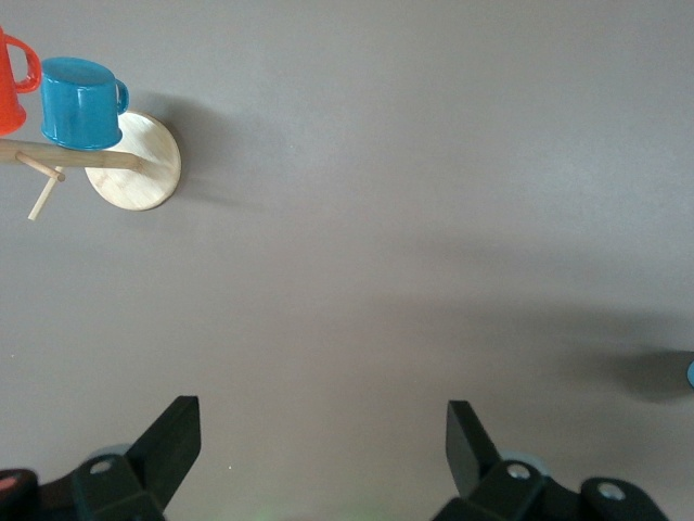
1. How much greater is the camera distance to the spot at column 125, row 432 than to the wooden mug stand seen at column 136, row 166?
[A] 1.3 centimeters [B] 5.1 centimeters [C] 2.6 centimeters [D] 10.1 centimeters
D
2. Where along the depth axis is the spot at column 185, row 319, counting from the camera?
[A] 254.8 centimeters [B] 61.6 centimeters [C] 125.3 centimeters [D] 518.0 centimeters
B
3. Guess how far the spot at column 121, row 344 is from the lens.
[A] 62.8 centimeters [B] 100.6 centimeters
A
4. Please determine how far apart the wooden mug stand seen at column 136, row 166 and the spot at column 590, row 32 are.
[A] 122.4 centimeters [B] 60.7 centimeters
B
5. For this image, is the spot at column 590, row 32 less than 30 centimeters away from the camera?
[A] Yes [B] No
B
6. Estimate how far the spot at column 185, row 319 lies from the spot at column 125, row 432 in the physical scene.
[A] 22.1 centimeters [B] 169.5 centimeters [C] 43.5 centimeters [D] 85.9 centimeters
A
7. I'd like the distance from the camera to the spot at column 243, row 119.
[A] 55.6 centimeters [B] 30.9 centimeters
A
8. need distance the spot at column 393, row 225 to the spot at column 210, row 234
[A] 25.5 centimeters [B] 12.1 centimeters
A
